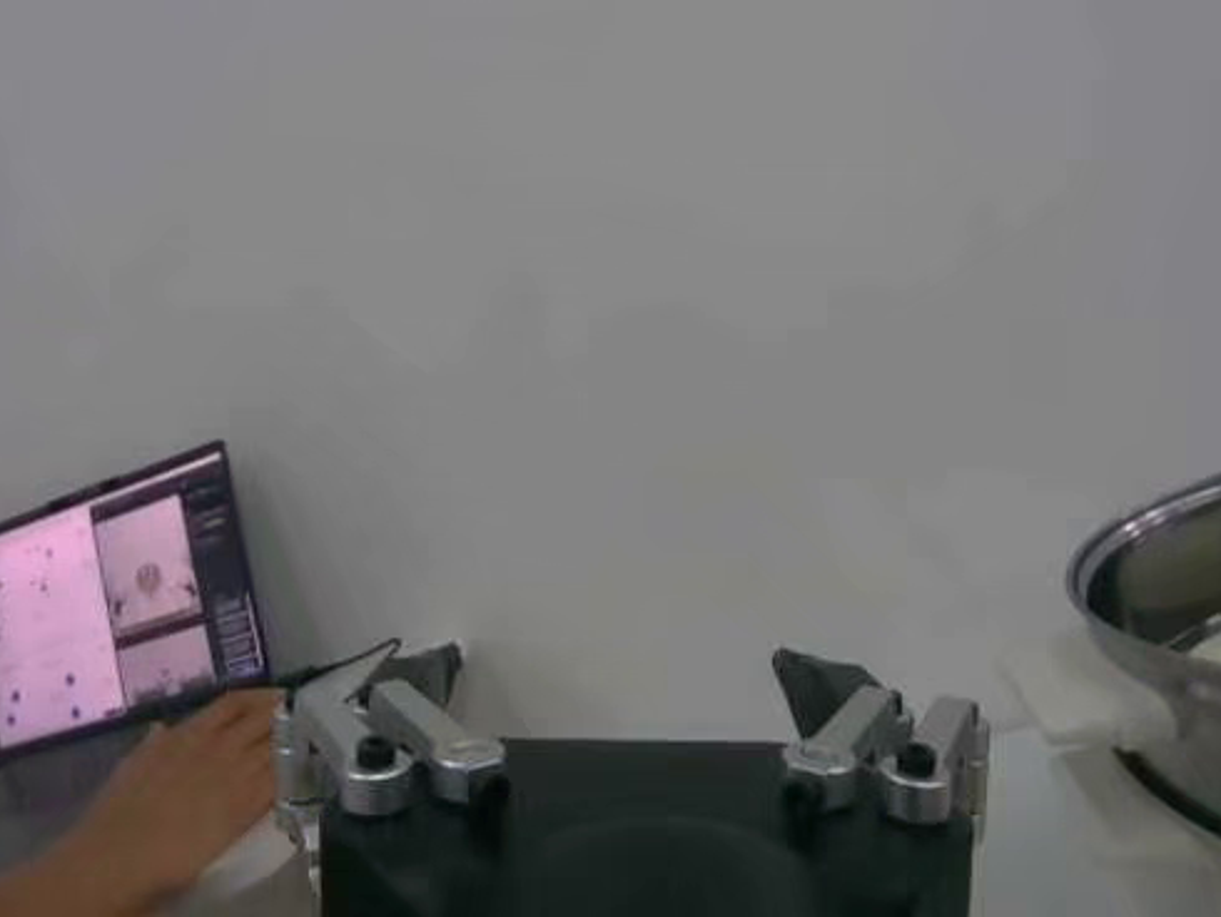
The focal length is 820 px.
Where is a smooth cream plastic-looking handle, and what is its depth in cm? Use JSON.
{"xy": [1090, 706], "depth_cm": 33.3}
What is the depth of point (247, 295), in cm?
79.4
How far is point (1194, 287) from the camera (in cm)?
60.2
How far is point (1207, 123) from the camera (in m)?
0.583
